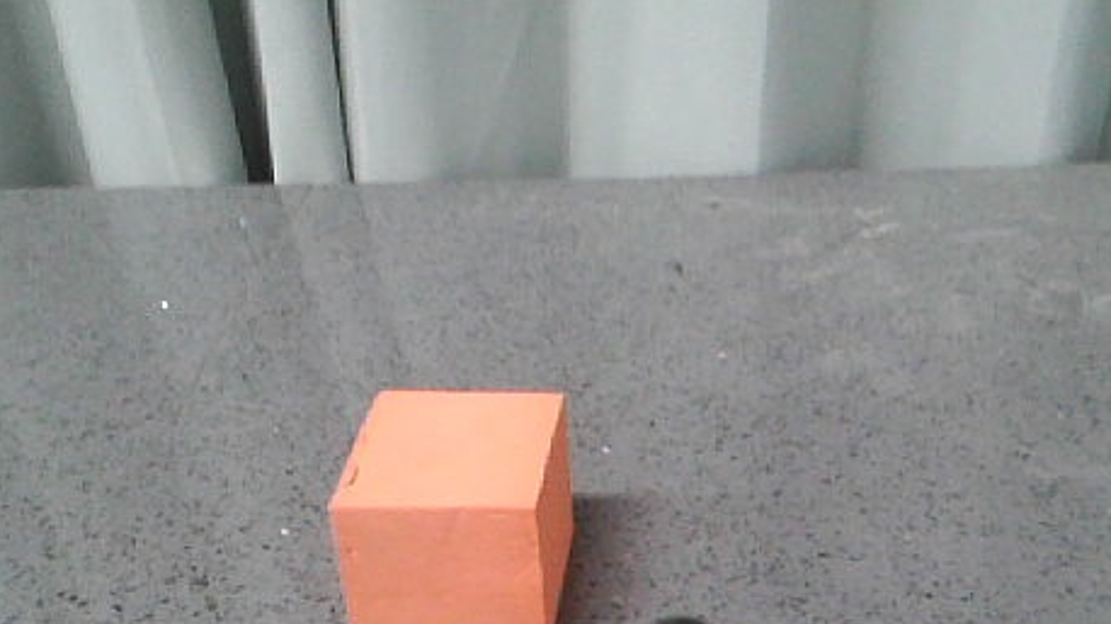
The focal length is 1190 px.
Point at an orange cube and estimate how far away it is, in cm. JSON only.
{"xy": [452, 503], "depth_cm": 34.1}
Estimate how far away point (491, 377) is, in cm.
50.4
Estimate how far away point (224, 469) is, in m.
0.46
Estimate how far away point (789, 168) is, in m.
0.68
